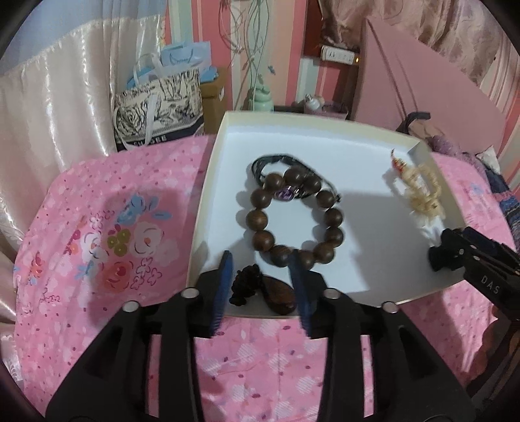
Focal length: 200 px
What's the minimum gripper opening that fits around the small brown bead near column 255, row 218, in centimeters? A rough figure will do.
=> 2 cm
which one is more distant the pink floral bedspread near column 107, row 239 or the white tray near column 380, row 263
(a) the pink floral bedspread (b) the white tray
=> (b)
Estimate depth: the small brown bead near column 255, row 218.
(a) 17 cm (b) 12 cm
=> (a)
